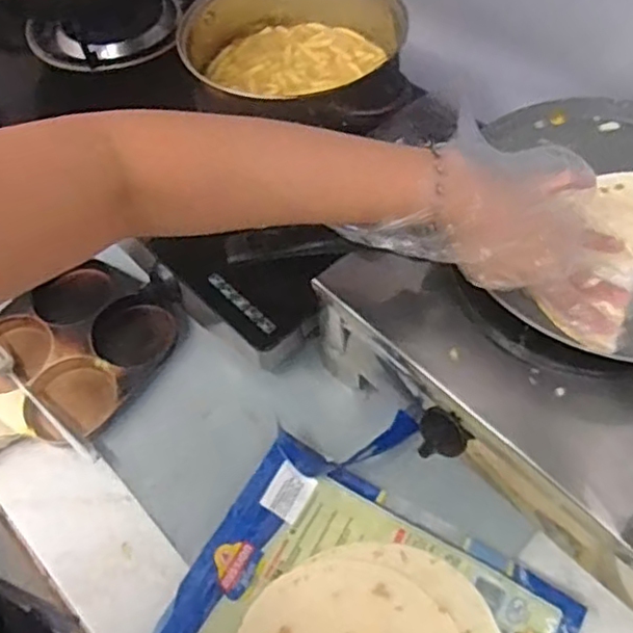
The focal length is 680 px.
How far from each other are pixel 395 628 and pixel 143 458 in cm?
27.0

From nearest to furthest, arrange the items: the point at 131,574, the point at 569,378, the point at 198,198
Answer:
1. the point at 198,198
2. the point at 569,378
3. the point at 131,574

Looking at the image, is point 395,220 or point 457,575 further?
point 457,575

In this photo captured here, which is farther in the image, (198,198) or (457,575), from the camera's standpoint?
(457,575)

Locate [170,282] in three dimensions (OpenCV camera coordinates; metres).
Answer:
(-0.152, -0.037, 0.712)

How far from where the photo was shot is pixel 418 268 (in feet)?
2.017

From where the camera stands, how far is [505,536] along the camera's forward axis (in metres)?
0.603

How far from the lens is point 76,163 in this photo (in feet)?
1.017

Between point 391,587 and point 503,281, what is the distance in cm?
28.7

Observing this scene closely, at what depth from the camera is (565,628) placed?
56.0 centimetres

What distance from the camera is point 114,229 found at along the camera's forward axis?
0.336 m

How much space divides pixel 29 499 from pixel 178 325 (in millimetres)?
211

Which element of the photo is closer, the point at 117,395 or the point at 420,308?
the point at 420,308

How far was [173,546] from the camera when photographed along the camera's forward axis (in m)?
0.613

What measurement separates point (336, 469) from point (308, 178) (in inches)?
13.78

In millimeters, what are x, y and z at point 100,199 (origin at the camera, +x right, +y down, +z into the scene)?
(-102, -56, 320)

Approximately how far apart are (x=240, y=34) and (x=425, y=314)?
0.356 meters

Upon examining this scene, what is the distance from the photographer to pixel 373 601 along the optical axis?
0.582m

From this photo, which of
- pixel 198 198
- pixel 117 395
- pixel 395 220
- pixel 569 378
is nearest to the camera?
pixel 198 198

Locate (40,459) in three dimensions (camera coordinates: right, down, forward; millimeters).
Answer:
(-262, 134, 663)

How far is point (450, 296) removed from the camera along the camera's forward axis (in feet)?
2.001

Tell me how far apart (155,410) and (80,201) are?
0.398 meters

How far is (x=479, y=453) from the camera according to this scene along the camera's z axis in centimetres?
65.3
